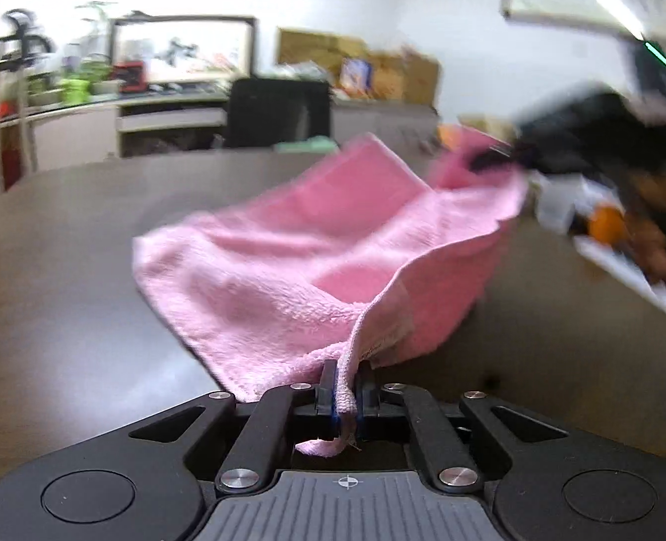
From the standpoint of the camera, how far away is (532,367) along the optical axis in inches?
9.06

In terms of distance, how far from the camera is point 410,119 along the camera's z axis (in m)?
1.878

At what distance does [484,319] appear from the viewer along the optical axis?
0.277 metres

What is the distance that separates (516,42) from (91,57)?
217.1 centimetres

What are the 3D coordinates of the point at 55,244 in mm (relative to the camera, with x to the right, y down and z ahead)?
(-286, -29, 302)

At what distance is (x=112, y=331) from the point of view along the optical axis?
0.700 feet

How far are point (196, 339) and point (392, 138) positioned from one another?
1891 millimetres

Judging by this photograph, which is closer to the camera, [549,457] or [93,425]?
[549,457]

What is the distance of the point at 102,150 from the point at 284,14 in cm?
133.3

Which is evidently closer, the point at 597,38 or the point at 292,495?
the point at 292,495

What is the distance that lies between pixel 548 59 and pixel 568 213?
1.234 m

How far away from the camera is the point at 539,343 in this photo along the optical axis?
25.5 cm

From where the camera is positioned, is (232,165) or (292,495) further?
(232,165)

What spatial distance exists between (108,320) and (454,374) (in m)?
0.236

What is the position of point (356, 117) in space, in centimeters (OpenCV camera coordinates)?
(11.3, -77.1, 175.4)

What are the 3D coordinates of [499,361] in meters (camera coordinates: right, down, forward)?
(0.116, 0.063, 0.234)

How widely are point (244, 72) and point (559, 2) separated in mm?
1702

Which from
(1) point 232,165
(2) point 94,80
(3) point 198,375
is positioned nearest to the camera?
(3) point 198,375

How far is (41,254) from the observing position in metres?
0.281

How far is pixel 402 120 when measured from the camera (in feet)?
6.119

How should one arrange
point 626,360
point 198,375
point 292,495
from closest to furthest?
point 292,495
point 198,375
point 626,360

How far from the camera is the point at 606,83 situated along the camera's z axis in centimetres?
101.8

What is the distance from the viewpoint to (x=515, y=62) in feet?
4.593
